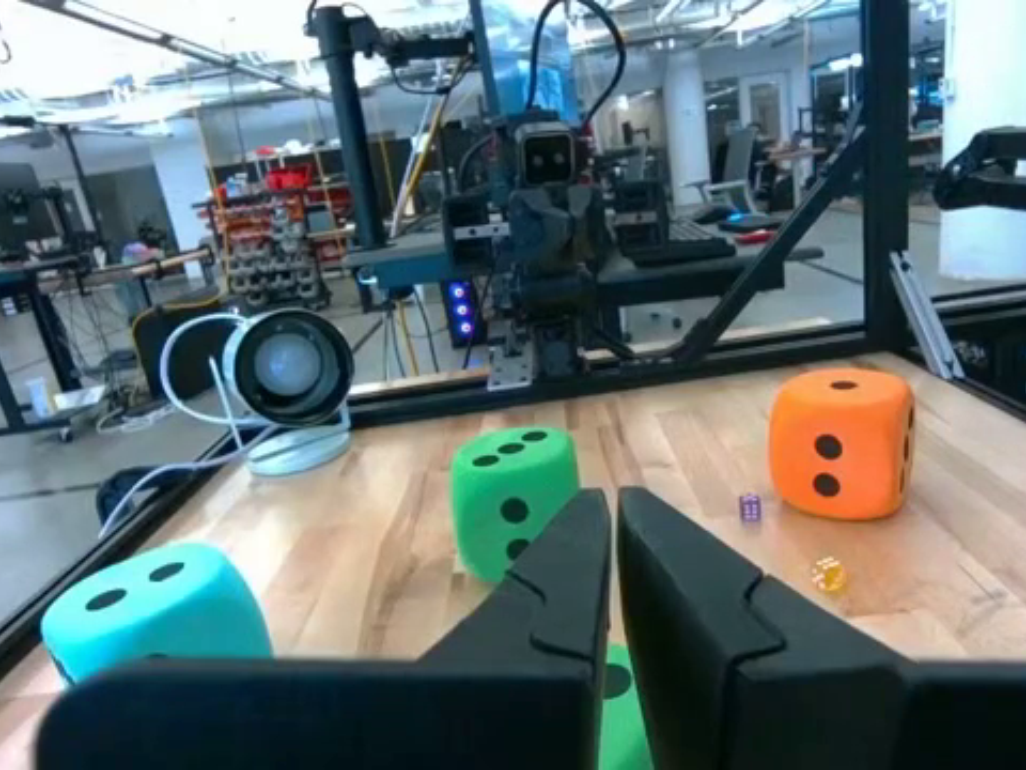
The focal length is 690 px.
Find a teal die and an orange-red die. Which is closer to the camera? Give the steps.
Teal die: at (165, 606), depth ≈ 32.0 cm
Orange-red die: at (845, 407), depth ≈ 43.0 cm
Comparison: 32.0 < 43.0
Closer to the camera: teal die
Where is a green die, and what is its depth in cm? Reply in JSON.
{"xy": [516, 478], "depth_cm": 41.2}
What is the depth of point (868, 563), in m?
0.401
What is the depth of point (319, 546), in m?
0.521
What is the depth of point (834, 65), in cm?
437.0
